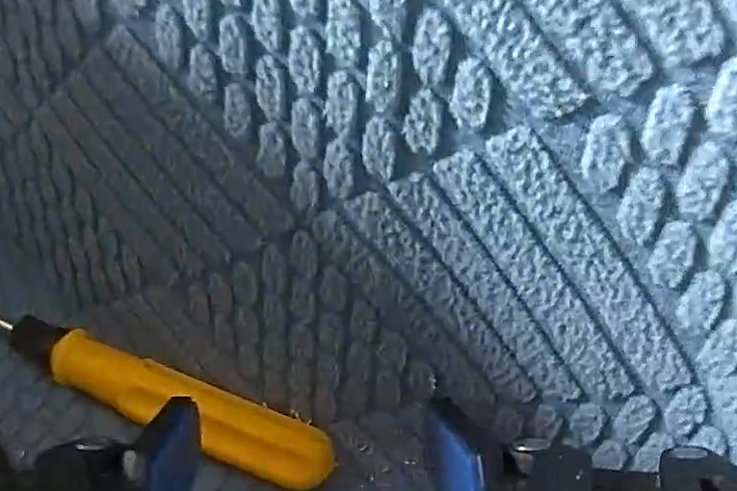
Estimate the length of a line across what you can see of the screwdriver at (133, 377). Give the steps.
Real size ~ 1.9 cm
Opposite edges: (119, 413), (142, 357)
Size in pixels = sqrt((142 - 119)**2 + (413 - 357)**2) = 61 px
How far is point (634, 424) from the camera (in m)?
0.13
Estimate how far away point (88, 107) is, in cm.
17.2
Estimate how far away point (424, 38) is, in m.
0.11
